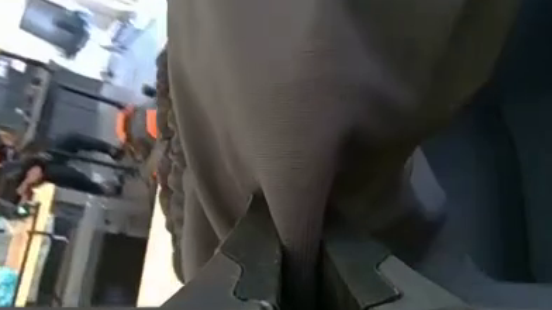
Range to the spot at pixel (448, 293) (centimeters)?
6.4 centimeters
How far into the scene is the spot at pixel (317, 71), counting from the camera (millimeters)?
90 millimeters
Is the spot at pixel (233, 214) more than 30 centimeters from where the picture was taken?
nope
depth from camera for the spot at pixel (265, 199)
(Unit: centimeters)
9.3 centimeters
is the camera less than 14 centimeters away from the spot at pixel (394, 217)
yep
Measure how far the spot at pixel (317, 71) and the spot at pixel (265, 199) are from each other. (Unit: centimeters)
2.8 centimeters
